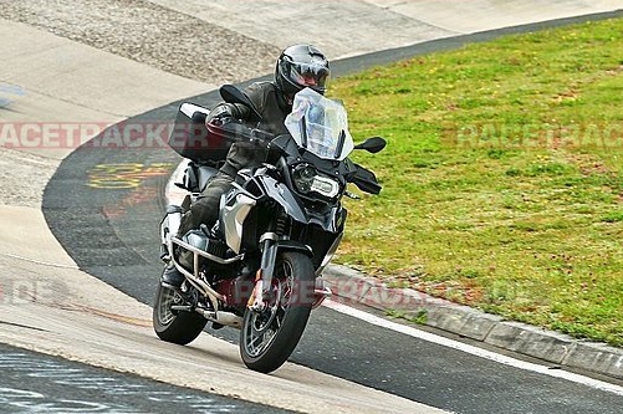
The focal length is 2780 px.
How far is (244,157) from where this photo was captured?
694 inches

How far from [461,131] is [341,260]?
7916 millimetres

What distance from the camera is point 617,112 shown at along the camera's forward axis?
3092 centimetres

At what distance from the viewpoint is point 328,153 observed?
16327 millimetres

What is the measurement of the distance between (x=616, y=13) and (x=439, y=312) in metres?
24.4

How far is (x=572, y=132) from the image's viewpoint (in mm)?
29794

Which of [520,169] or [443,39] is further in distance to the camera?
[443,39]

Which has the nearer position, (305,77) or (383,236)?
(305,77)

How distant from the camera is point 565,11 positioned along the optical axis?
44.3m

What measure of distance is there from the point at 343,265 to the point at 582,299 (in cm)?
280

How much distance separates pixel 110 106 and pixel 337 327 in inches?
542

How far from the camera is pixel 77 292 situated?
20384mm

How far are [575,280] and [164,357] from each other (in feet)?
19.5

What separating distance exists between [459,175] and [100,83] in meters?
8.31

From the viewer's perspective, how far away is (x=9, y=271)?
2075 cm

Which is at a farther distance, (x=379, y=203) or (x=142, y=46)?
(x=142, y=46)

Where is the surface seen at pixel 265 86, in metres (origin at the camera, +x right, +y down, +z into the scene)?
(-0.29, -0.76, 17.49)

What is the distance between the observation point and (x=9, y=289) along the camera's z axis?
19.5 m

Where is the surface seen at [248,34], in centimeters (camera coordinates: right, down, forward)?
(-90, -244, 3928)

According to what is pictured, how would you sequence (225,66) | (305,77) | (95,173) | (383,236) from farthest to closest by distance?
(225,66) > (95,173) > (383,236) > (305,77)

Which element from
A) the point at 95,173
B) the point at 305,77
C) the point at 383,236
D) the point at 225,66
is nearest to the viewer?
the point at 305,77

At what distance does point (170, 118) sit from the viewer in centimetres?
3232

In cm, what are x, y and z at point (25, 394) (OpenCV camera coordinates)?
(-131, 86, 1282)
